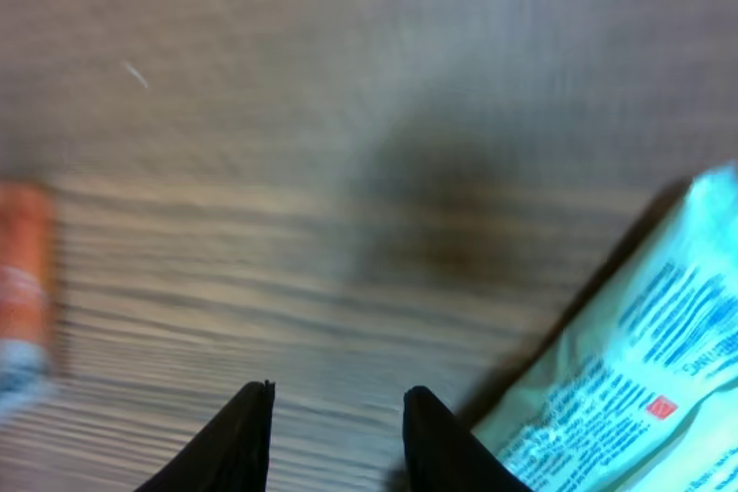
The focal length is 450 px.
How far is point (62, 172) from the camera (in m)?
0.150
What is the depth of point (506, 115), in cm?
11.7
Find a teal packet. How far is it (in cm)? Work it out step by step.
Location: (674, 334)
Edges: (596, 295), (709, 395)
Size in the image = √((709 - 596)² + (395 - 295)²) = 151 px
Physical size ≈ 3.7 cm
Depth = focal length × physical size / size in the image = 450 × 3.7 / 151 = 11.0 cm
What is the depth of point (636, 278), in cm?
11.5
